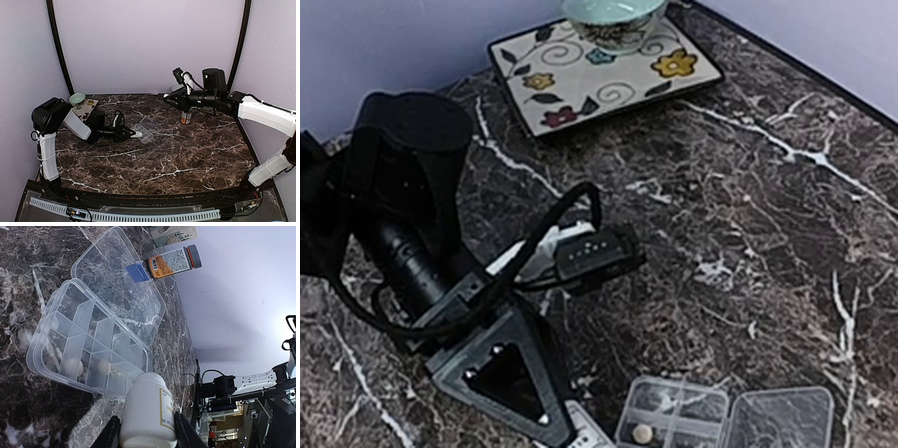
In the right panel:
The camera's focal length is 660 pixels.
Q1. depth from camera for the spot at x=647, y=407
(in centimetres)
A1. ~42.4 cm

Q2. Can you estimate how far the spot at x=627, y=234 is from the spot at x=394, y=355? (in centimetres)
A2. ~21.6 cm

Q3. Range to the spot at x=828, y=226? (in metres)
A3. ~0.512 m

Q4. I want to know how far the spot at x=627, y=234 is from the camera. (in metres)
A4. ~0.386 m

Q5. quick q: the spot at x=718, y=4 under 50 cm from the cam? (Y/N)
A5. N

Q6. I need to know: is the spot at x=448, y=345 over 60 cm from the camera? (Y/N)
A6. N

